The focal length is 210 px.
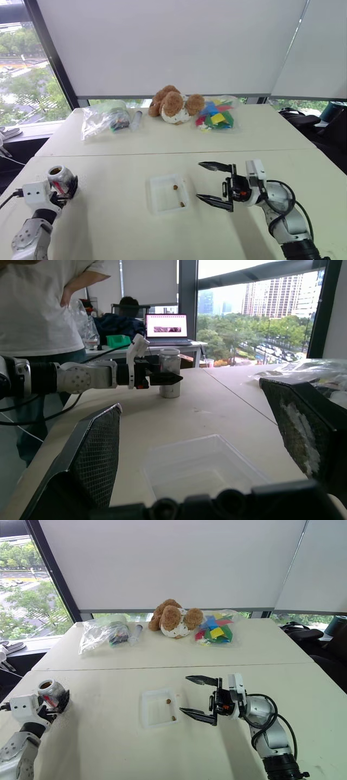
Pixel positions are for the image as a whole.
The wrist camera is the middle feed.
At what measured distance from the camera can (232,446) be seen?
31.2cm

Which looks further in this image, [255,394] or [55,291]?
[55,291]

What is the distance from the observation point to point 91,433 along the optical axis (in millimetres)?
74

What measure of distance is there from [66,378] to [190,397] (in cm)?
27.6

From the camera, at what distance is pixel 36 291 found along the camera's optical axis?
98.1 centimetres

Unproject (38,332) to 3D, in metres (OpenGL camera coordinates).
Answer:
(-0.648, 0.283, -1.024)

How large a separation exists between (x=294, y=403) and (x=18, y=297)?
1223 millimetres

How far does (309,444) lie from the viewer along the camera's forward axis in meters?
0.068

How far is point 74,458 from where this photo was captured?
6.2cm

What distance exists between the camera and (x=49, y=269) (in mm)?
1003

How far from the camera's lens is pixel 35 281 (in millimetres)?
973

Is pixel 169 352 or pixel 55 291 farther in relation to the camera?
pixel 55 291

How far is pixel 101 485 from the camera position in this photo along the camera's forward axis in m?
0.072

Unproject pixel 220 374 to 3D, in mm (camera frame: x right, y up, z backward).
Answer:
(162, 51, -702)

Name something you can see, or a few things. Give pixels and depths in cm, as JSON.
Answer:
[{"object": "box", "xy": [203, 468], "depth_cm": 26.7}, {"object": "white shirt", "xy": [43, 303], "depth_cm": 100.8}]

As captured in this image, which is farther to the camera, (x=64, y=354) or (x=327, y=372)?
(x=64, y=354)

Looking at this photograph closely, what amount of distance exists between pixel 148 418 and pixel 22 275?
1011mm

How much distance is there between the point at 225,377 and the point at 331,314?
0.578 m
